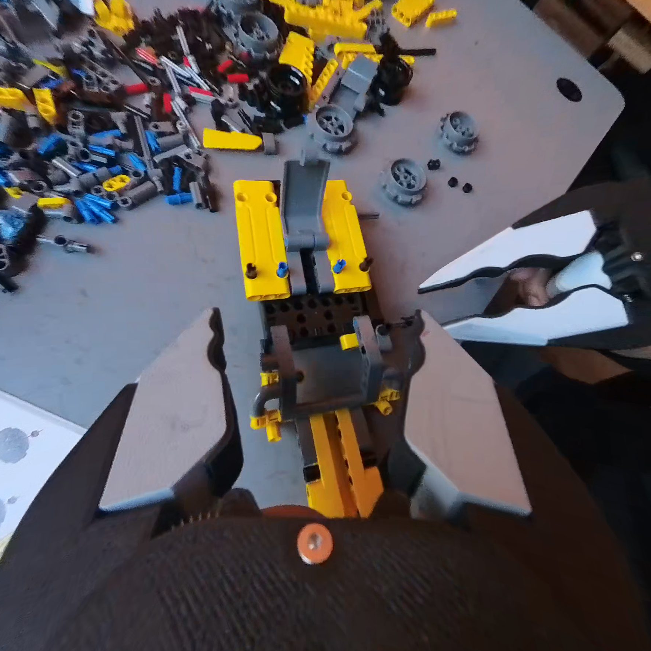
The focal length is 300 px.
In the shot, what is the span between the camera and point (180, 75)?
219mm

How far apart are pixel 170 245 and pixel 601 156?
3.204 feet

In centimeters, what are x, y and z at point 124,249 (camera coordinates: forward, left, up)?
(17.7, 12.1, 4.5)

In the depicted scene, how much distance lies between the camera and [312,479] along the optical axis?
15.4cm

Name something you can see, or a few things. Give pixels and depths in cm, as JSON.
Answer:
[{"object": "grey table", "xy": [78, 326], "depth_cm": 15.8}, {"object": "instruction sheet", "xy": [1, 461], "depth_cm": 13.2}]

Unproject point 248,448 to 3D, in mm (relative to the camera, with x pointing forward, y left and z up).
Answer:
(163, 43, -69)

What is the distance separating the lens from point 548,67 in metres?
0.36

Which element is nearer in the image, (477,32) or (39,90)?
(39,90)

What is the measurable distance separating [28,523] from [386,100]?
1.102ft

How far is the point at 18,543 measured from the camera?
0.05m

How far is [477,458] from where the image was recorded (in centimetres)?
6.7

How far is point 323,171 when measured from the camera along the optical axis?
6.18 inches

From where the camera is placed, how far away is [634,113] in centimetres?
74.2

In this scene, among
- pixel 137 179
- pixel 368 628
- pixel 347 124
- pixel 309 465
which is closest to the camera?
pixel 368 628

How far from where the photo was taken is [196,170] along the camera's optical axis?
201 millimetres

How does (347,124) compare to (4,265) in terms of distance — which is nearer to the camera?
(4,265)

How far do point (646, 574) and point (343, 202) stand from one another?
26.9 centimetres

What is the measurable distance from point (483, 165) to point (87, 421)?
13.98 inches
